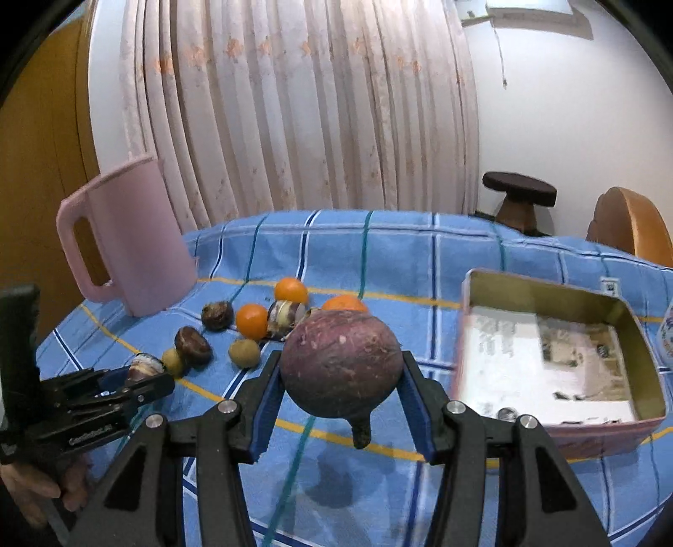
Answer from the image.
Distance of the spot at 253,391 from the lens?
=> 0.085 meters.
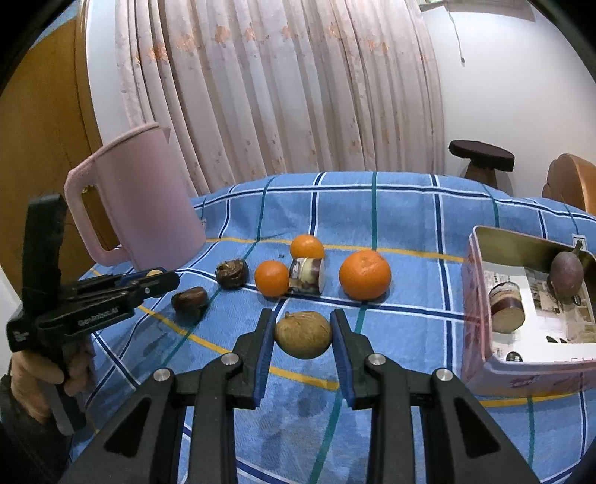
Distance of the spot at 266,247 from the lens?
=> 0.296 meters.
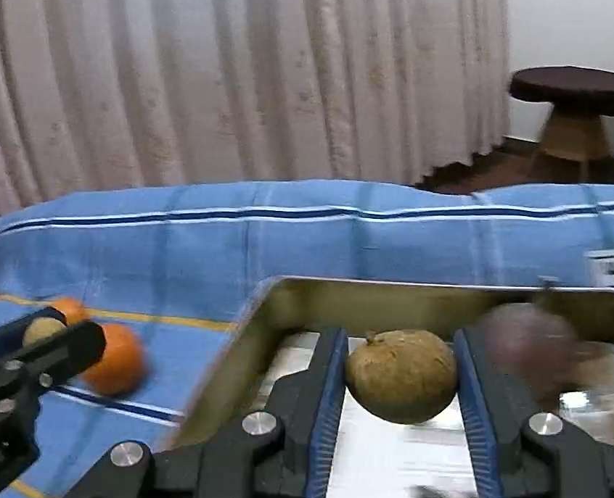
Distance of the spot at 488,18 from the lens?
=> 1.895 meters.
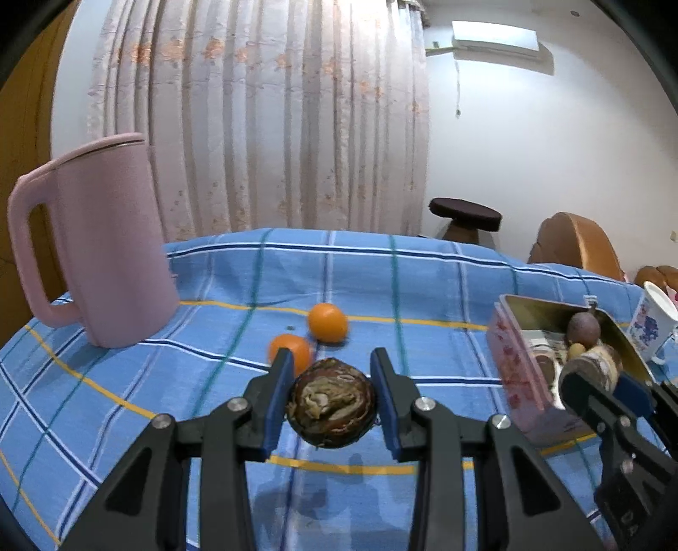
Distance of the spot at 165,97 from the lens?
=> 0.535 meters.
